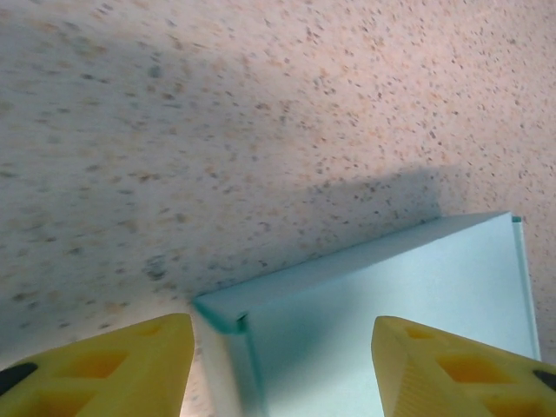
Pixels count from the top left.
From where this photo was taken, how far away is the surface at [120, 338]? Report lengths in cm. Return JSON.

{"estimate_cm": 7.4}

